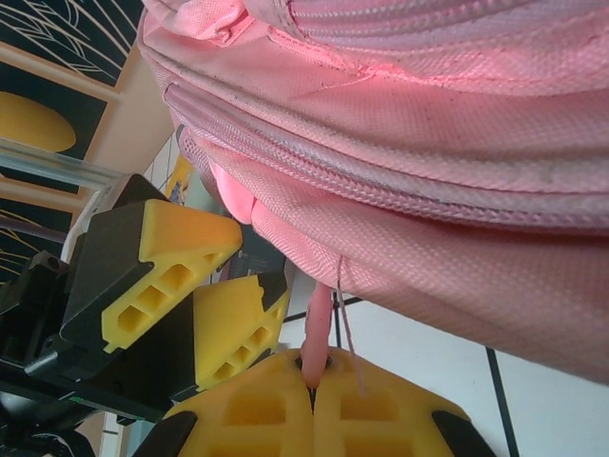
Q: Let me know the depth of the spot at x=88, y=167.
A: 81.4 centimetres
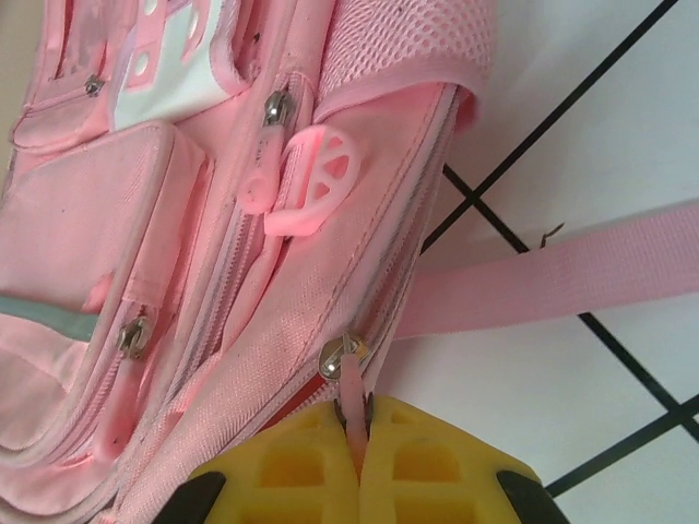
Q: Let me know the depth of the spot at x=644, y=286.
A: 13.5 centimetres
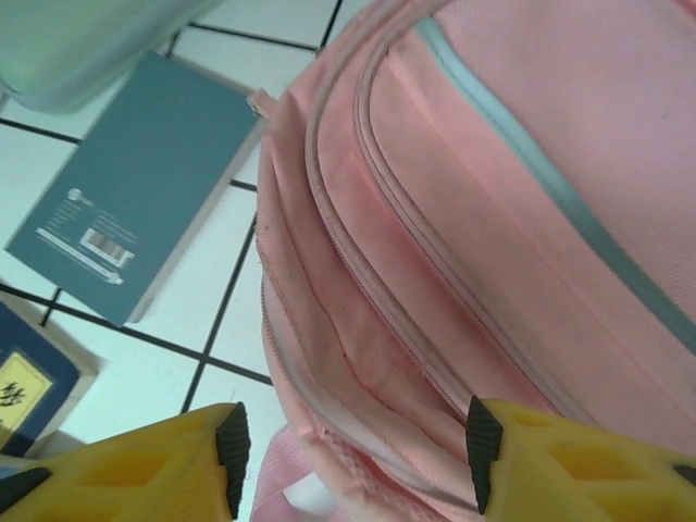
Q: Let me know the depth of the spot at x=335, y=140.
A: 19.0 centimetres
